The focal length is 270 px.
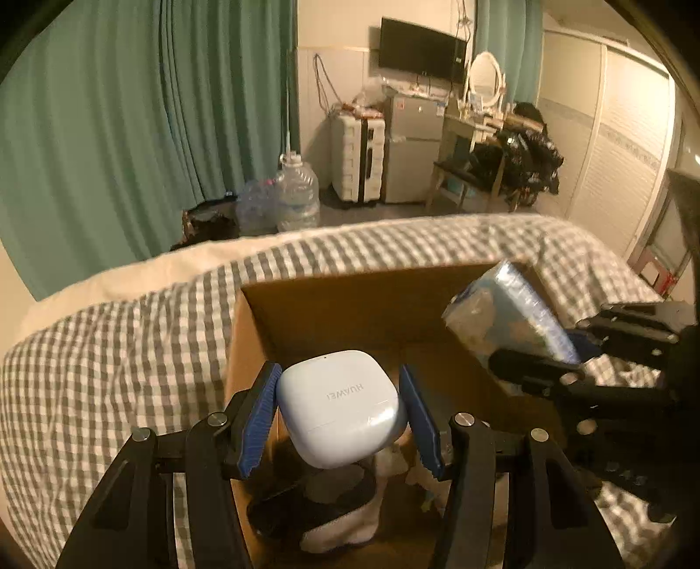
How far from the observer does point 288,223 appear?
4.971ft

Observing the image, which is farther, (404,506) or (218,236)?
(218,236)

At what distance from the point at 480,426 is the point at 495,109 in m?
2.642

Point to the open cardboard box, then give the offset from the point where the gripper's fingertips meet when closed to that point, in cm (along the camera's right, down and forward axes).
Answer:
(333, 307), offset (-0.4, -3.0, 5.9)

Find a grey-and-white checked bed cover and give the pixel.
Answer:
[110, 372]

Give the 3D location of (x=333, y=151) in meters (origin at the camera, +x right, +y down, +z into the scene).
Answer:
(-0.041, -1.024, 1.658)

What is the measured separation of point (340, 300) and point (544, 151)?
1.366 m

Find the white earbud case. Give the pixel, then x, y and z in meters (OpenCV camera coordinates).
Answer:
[339,407], at (0.000, 0.041, 0.097)

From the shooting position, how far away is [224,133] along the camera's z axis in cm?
156.1

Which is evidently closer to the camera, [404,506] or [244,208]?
[404,506]

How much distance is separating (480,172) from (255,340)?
1.624 metres

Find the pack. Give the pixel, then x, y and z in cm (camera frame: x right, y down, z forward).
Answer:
(508, 315), at (7.8, 0.7, 10.7)

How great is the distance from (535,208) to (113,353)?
9.780 ft

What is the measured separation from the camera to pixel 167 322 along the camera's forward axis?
256 mm

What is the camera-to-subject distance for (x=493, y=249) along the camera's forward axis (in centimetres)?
31.0

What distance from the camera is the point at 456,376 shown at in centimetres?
23.3

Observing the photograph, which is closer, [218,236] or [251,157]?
[218,236]

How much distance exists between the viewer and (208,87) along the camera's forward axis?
1.271m

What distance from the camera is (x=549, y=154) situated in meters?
0.833

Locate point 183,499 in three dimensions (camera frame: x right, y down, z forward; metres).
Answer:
(-0.132, 0.169, 0.152)

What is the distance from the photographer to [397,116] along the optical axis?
4.556 ft
